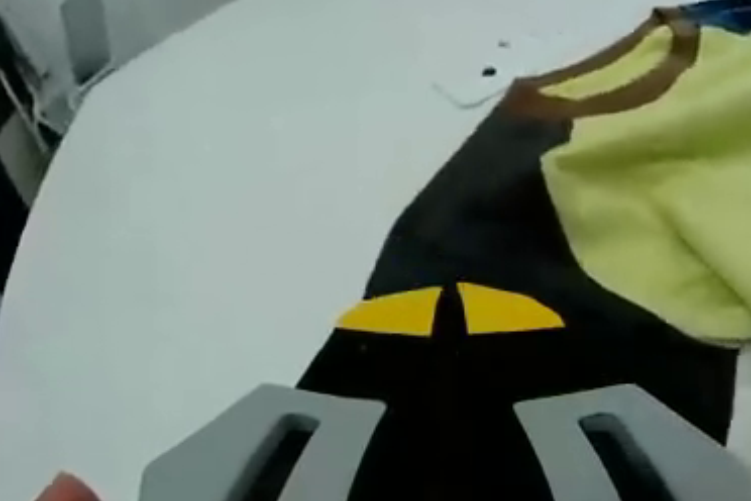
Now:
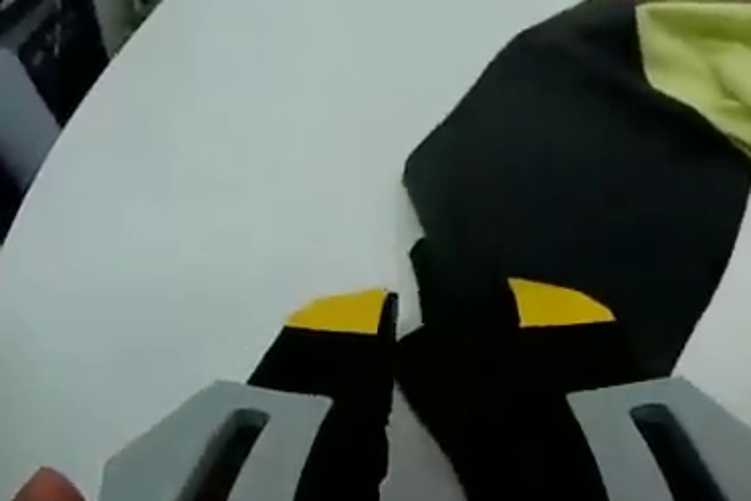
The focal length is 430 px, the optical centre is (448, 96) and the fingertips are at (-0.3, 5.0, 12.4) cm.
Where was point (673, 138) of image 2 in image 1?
[630, 343]
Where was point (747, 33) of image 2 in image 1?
[691, 136]
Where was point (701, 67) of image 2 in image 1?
[643, 215]
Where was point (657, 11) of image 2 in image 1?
[568, 157]
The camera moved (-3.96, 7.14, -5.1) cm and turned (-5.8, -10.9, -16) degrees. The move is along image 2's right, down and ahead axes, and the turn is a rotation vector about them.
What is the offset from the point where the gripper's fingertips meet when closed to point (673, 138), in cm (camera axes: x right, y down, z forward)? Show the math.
Same point in image 1: (630, 343)
Lens distortion: too large to triangulate
Depth by eye ≈ 16.4 cm
Right of the camera ≈ 9.5 cm
Down from the camera ≈ 1.8 cm
From the fingertips = (right, down, depth) - fingertips = (9.5, 1.8, 16.4) - (-0.3, 5.0, 12.4) = (9.8, -3.2, 4.0) cm
Between the fingers? no
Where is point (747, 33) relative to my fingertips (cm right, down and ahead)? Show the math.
Same point in image 1: (691, 136)
Lens distortion: too large to triangulate
Depth by eye ≈ 19.5 cm
Right of the camera ≈ 16.6 cm
Down from the camera ≈ -3.5 cm
From the fingertips = (right, down, depth) - fingertips = (16.6, -3.5, 19.5) - (-0.3, 5.0, 12.4) = (16.9, -8.5, 7.1) cm
Between the fingers? no
